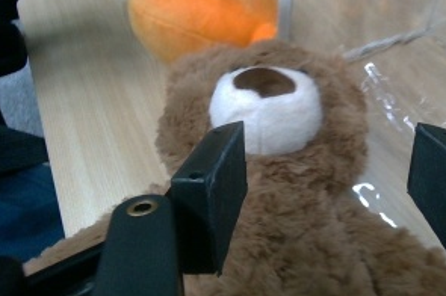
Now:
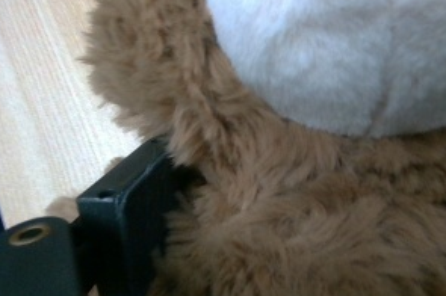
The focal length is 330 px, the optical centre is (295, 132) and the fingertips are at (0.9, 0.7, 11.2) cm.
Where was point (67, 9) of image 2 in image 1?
[120, 129]
